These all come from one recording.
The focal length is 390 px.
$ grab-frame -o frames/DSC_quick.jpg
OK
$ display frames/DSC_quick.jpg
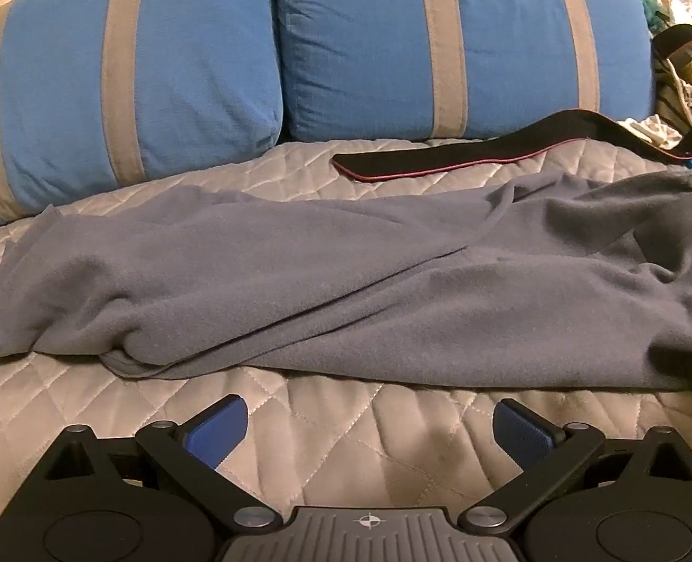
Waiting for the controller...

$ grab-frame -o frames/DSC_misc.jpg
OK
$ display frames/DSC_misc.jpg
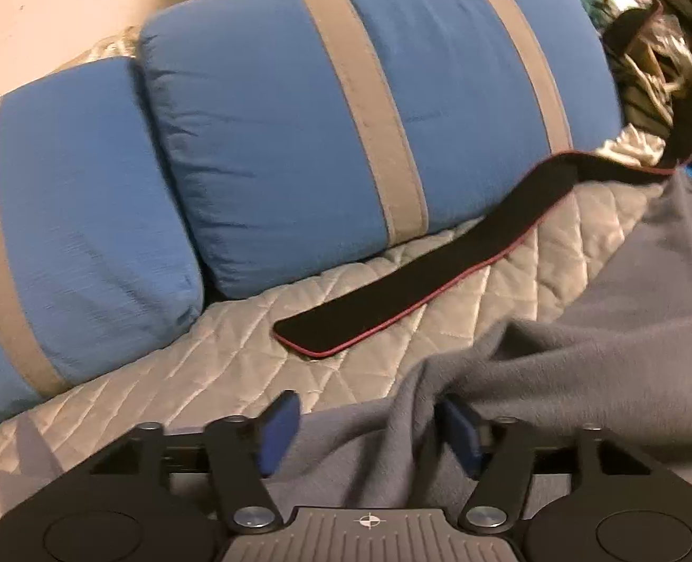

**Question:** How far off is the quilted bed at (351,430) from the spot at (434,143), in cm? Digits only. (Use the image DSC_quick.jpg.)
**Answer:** 39.4

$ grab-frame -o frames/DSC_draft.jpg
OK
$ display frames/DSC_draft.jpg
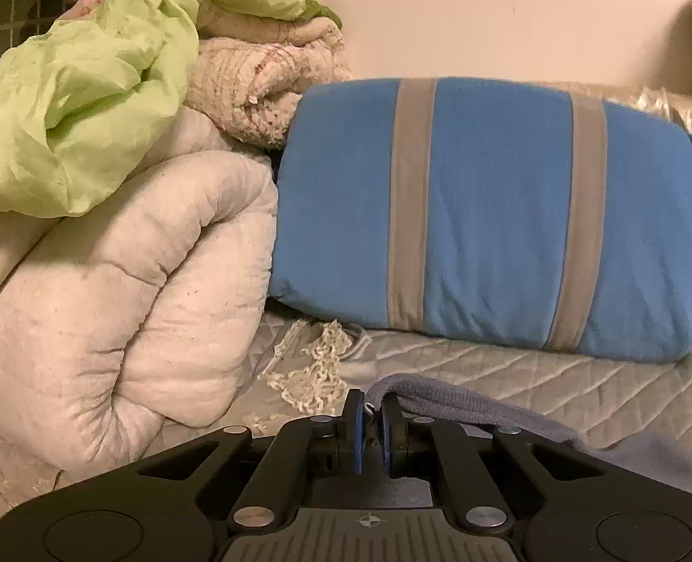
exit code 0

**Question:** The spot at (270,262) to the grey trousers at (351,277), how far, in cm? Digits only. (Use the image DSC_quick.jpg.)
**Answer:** 4.9

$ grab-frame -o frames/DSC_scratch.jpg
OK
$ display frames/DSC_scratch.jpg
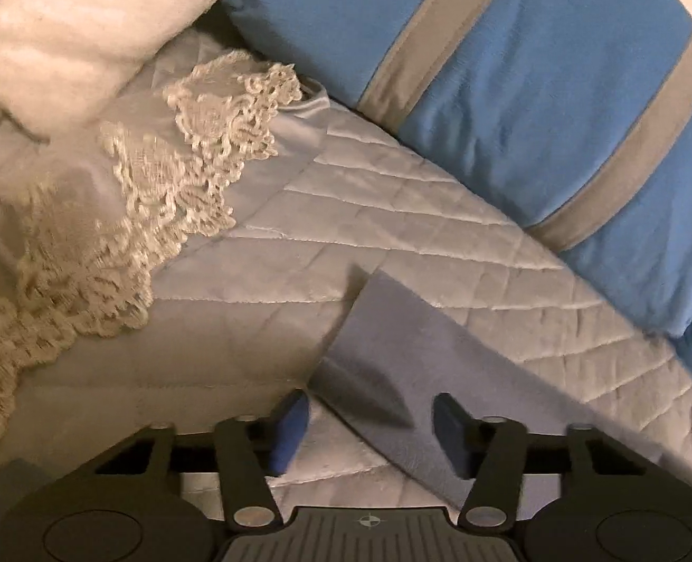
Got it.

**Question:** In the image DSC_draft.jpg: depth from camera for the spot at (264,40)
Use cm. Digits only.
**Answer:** 57.8

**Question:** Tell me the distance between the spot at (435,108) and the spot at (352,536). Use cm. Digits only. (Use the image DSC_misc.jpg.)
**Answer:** 38.2

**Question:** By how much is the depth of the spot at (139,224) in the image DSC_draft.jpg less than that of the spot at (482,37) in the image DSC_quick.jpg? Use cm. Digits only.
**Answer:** 6.3

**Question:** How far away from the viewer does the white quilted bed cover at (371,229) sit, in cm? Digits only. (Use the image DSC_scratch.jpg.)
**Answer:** 26.7

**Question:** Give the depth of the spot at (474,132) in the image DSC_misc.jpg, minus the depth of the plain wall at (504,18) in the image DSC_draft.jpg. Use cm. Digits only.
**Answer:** -26.0

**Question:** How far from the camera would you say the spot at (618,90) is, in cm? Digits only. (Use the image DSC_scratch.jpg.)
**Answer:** 25.4

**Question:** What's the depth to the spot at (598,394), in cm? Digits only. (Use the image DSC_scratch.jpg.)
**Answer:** 25.2

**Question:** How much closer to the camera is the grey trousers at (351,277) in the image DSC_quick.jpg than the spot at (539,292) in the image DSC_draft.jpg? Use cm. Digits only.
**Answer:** 20.8

